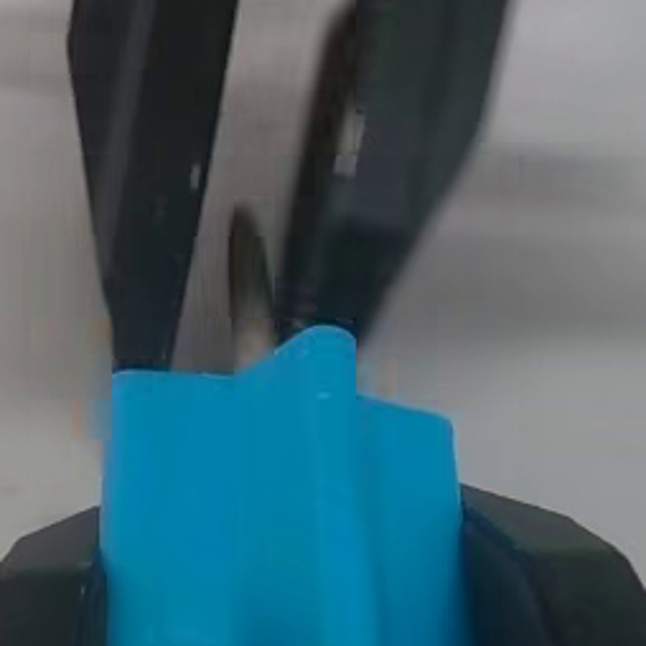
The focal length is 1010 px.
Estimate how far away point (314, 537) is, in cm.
7.6
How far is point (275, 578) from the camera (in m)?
0.077
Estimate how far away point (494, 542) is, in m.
0.078
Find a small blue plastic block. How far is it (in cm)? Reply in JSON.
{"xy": [281, 553], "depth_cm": 7.8}
